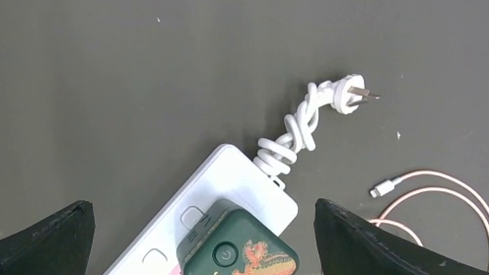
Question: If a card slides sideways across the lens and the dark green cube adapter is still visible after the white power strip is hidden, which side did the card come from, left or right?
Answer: Left.

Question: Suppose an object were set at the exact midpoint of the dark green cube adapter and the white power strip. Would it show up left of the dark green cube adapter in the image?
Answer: Yes.

